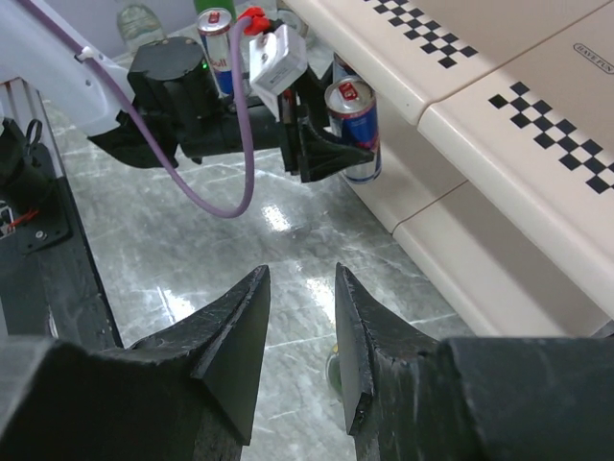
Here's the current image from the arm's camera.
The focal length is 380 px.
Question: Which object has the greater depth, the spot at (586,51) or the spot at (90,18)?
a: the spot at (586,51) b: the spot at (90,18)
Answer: b: the spot at (90,18)

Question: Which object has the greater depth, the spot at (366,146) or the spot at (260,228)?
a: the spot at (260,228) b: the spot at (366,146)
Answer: a: the spot at (260,228)

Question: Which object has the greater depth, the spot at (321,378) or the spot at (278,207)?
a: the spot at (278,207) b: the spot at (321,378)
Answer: a: the spot at (278,207)

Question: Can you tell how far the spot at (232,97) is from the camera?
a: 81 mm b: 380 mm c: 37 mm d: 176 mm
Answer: b: 380 mm

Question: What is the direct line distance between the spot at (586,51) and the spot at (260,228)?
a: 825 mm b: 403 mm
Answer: b: 403 mm

